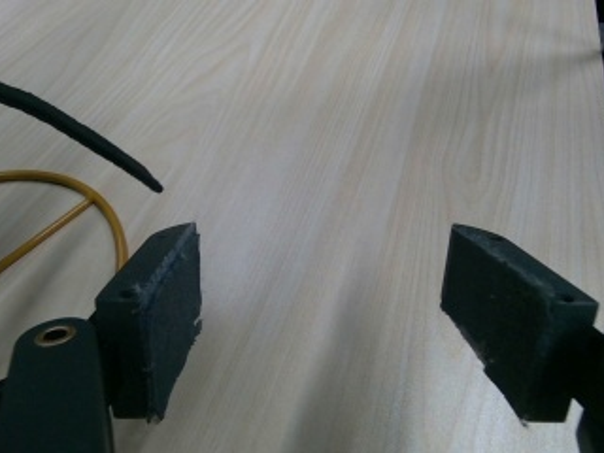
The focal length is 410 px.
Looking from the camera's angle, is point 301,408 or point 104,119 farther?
point 104,119

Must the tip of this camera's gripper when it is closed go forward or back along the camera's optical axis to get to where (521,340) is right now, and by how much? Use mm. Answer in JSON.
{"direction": "back", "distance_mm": 37}

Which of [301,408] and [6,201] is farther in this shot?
[6,201]

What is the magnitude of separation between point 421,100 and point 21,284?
0.243 metres

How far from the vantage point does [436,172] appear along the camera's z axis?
0.222m

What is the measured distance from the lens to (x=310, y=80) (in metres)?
0.274

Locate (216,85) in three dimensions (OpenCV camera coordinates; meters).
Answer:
(-0.058, -0.095, 0.274)

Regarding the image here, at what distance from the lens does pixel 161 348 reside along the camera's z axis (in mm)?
76

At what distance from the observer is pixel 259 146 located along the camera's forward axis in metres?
0.239

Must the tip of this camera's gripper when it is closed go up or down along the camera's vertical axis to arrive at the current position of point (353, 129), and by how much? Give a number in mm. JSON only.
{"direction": "up", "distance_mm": 65}

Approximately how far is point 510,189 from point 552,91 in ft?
0.307

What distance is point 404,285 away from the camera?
0.603ft

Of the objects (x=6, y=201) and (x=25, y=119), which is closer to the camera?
(x=6, y=201)

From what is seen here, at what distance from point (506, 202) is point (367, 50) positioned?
0.152 metres

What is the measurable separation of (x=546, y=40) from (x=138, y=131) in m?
0.285

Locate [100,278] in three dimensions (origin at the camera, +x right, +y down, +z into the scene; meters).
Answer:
(-0.095, 0.025, 0.190)

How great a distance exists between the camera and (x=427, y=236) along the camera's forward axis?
0.199 metres

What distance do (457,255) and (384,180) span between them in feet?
0.403

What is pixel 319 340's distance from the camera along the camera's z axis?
6.70 inches

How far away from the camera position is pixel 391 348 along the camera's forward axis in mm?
168

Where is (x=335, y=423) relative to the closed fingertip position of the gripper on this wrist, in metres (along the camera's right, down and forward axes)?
(0.007, 0.066, 0.038)

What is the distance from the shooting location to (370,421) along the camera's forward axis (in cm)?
15.2

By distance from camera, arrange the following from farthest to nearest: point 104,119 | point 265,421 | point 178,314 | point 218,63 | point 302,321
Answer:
1. point 218,63
2. point 104,119
3. point 302,321
4. point 265,421
5. point 178,314

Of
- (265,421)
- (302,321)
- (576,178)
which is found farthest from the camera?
(576,178)

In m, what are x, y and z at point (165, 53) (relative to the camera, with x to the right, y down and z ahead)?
(-0.102, -0.129, 0.300)

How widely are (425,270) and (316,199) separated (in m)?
0.065

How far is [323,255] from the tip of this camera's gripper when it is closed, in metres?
0.081
